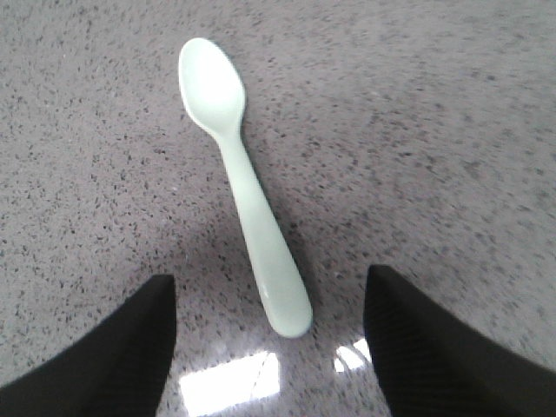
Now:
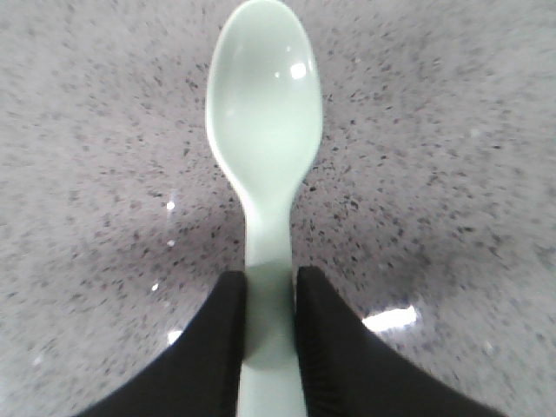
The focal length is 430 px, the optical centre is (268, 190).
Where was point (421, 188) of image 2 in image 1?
[366, 126]
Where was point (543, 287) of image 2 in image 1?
[473, 194]
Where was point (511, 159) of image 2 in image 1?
[435, 98]
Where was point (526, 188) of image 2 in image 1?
[449, 119]
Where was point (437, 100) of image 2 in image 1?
[373, 60]
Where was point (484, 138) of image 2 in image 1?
[413, 85]
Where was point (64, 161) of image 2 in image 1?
[86, 134]
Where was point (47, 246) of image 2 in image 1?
[75, 202]
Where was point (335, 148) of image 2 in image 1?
[299, 104]
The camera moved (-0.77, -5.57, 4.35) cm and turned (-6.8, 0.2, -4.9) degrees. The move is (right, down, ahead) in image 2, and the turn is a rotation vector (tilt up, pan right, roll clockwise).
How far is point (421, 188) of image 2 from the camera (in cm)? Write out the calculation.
Same point in image 1: (366, 126)
Lens distortion: small
Corrected for the turn = (366, 126) rotated by (6.8, -0.2, 4.9) degrees = (374, 82)
Disparity in y = 82 - 188 = -106 px
Pixels from centre = 82 - 190 = -108 px
Depth = (focal length * move down - pixels from centre * move ahead) / disparity = (430 * (-5.57) - (-108) * 4.35) / (-106) = (-2395.1 - (-469.8)) / (-106) = -1925.3 / (-106) = 18.2 cm
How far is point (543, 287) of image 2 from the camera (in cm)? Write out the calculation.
Same point in image 1: (473, 194)
Lens distortion: small
Corrected for the turn = (473, 194) rotated by (6.8, -0.2, 4.9) degrees = (473, 160)
Disparity in y = 160 - 287 = -127 px
Pixels from centre = 160 - 190 = -30 px
Depth = (focal length * move down - pixels from centre * move ahead) / disparity = (430 * (-5.57) - (-30) * 4.35) / (-127) = (-2395.1 - (-130.5)) / (-127) = -2264.6 / (-127) = 17.8 cm
